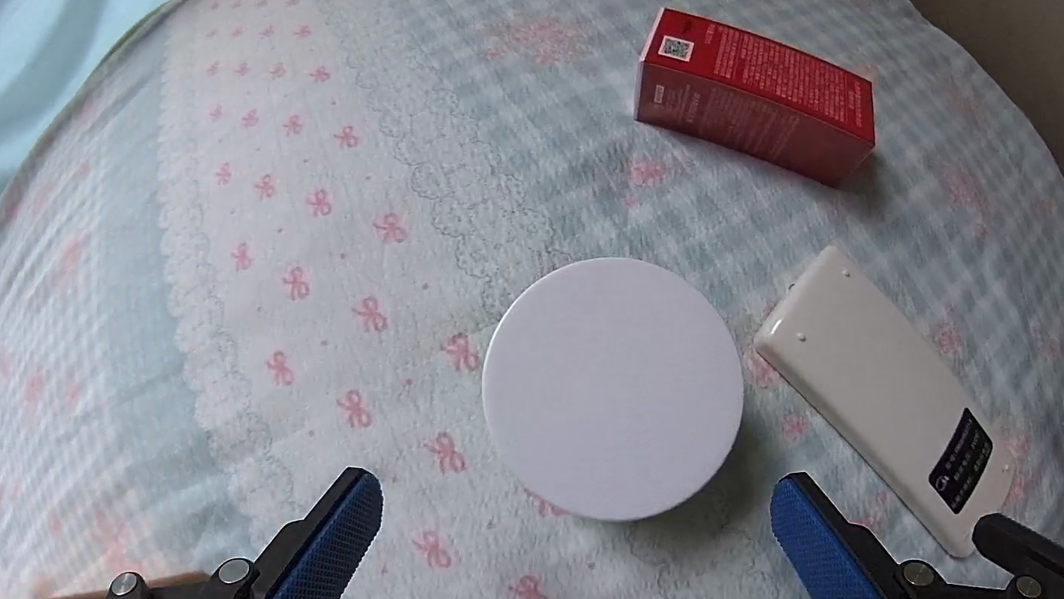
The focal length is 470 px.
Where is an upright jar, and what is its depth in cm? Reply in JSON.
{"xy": [613, 388], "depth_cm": 11.7}
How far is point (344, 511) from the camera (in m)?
0.092
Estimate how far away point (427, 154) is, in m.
0.188
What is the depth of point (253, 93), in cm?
20.0
